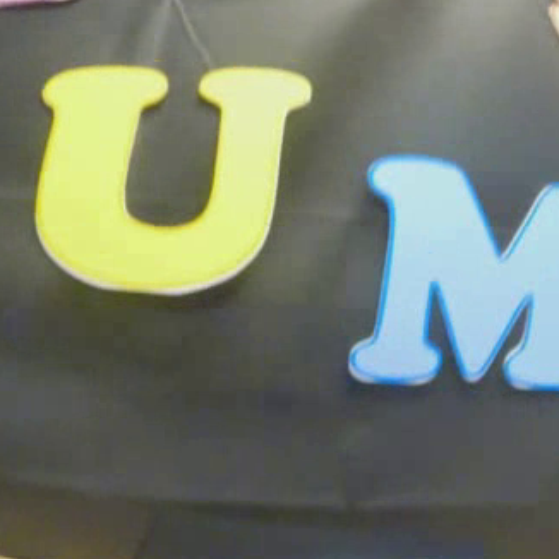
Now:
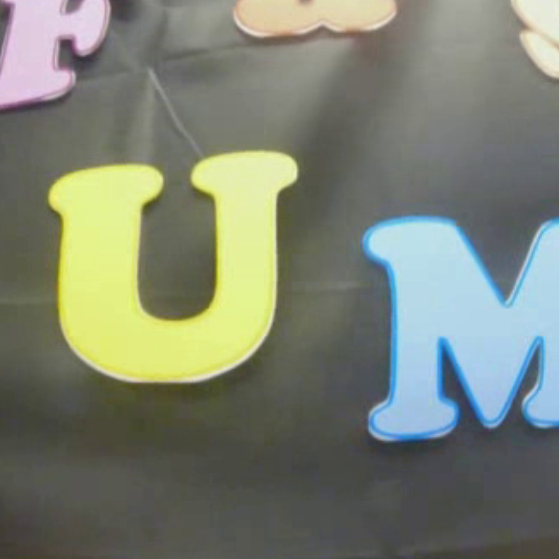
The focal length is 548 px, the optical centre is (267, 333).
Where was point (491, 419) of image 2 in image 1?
[472, 372]
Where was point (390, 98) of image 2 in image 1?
[413, 42]
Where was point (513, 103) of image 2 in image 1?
[533, 69]
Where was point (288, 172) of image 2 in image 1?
[302, 93]
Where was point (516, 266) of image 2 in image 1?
[516, 222]
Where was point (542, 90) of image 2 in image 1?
out of view
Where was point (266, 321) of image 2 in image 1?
[258, 238]
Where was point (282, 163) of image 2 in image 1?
[296, 84]
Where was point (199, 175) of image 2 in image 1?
[208, 85]
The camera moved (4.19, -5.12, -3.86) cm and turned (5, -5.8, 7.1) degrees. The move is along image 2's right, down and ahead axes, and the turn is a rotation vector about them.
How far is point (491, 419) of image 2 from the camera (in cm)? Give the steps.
In image 1: (472, 372)
Lens distortion: too large to triangulate
Depth by eye ≈ 66.8 cm
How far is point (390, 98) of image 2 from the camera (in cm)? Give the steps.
In image 1: (413, 42)
Lens distortion: too large to triangulate
Depth by eye ≈ 71.3 cm
